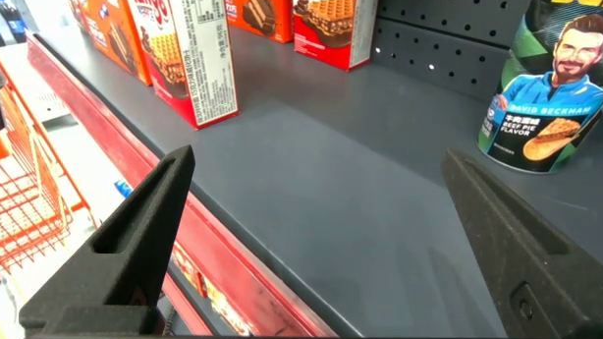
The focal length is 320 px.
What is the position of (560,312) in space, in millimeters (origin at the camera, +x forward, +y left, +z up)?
(69, -55, -30)

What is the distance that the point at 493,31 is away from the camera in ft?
1.071

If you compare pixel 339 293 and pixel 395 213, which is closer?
pixel 339 293

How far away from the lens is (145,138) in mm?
295

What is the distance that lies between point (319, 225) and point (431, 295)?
0.080 m

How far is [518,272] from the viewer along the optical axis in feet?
0.271

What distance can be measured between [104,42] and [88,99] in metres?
0.105

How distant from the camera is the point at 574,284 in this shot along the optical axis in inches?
2.76

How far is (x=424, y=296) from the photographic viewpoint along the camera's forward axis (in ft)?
0.619

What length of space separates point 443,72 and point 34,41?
57.6 cm

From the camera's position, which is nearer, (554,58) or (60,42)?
(554,58)

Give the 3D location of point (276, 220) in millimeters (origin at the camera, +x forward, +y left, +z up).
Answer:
(225, 17, -35)

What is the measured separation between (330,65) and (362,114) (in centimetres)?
12.0

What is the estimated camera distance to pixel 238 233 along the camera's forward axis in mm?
218

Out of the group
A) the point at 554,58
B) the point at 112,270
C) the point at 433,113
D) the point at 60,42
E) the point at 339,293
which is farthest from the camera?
the point at 60,42

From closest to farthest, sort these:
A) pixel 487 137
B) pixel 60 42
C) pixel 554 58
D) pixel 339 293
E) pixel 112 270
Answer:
pixel 112 270 → pixel 339 293 → pixel 554 58 → pixel 487 137 → pixel 60 42

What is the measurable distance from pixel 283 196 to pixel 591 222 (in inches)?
8.81

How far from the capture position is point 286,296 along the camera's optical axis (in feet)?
0.600

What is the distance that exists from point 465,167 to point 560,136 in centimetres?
20.4

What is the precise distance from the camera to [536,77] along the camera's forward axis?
0.234 meters

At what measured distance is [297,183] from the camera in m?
0.253

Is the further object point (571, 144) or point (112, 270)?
point (571, 144)

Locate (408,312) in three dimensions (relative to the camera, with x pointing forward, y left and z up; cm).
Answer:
(18.1, -5.9, -8.0)
